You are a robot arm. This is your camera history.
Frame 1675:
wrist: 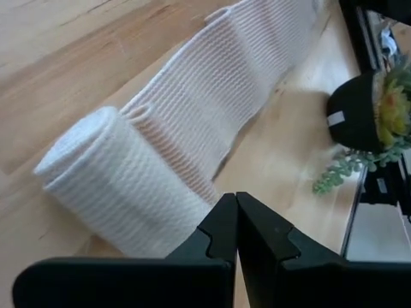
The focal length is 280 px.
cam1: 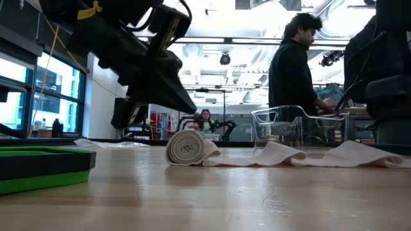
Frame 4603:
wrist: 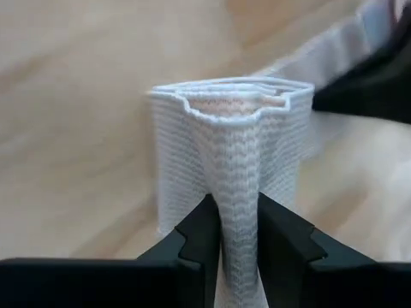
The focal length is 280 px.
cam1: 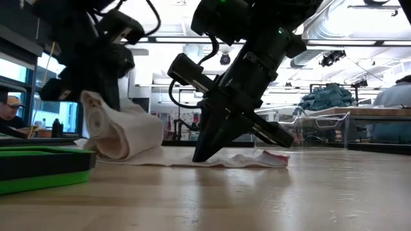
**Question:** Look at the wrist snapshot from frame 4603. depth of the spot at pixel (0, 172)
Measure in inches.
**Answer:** 4.7

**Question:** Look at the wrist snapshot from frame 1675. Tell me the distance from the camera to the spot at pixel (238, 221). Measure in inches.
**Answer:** 3.2

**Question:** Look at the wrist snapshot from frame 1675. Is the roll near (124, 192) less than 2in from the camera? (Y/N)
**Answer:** N

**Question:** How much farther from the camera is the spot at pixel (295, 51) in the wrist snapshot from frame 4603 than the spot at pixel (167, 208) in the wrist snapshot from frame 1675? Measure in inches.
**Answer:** 2.2

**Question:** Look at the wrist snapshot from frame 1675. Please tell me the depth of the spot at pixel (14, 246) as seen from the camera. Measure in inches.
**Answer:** 4.3

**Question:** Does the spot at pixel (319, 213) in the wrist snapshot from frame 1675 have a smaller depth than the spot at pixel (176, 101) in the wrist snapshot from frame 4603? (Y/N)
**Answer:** N

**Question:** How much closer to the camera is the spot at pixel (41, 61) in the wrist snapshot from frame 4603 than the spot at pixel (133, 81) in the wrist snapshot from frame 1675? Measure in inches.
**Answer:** 1.4

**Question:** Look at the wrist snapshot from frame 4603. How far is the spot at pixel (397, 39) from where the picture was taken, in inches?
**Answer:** 6.4

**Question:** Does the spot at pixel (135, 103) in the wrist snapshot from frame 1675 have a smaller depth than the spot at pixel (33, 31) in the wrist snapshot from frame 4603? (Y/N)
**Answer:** N

